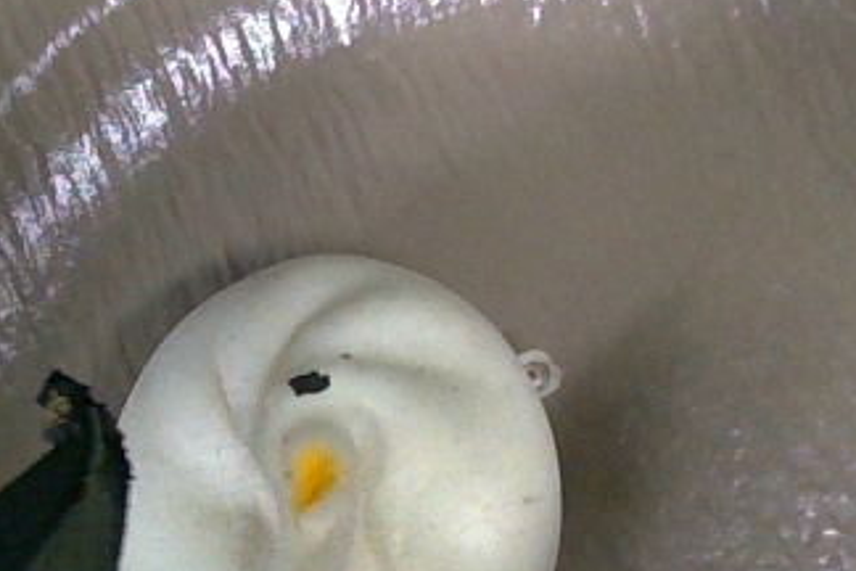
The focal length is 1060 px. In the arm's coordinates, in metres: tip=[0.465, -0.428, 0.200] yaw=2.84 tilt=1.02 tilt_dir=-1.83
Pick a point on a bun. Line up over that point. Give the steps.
Bun: at (342, 551)
Where the gripper would land: (499, 509)
Gap right in the picture ~ -0.017 m
Gap up in the picture ~ -0.004 m
Picture right, in the arm's axes = (cos(yaw), sin(yaw)) = (cos(2.84), sin(2.84)) = (-0.955, 0.297)
Picture up, in the arm's axes = (-sin(yaw), cos(yaw)) = (-0.297, -0.955)
Move = gap right * picture right + gap up * picture up = -0.017 * (-0.955, 0.297) + (-0.004) * (-0.297, -0.955) = (0.017, -0.001) m
New position = tip + move = (0.465, -0.428) + (0.017, -0.001) = (0.482, -0.429) m
Distance to move = sqrt(0.017**2 + (-0.001)**2) = 0.017 m
Already lined up (within 0.02 m)? 0.017 < 0.02, so yes
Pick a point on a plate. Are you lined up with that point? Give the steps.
Plate: at (627, 56)
Where the gripper would land: (499, 509)
Gap right in the picture ~ 0.021 m
Gap up in the picture ~ 0.070 m
Picture right, in the arm's axes = (cos(yaw), sin(yaw)) = (cos(2.84), sin(2.84)) = (-0.955, 0.297)
Picture up, in the arm's axes = (-sin(yaw), cos(yaw)) = (-0.297, -0.955)
Move = gap right * picture right + gap up * picture up = 0.021 * (-0.955, 0.297) + 0.070 * (-0.297, -0.955) = (-0.041, -0.061) m
New position = tip + move = (0.465, -0.428) + (-0.041, -0.061) = (0.424, -0.489) m
Distance to move = sqrt((-0.041)**2 + (-0.061)**2) = 0.073 m
Lined up (within 0.02 m)? 0.073 >= 0.02, so no
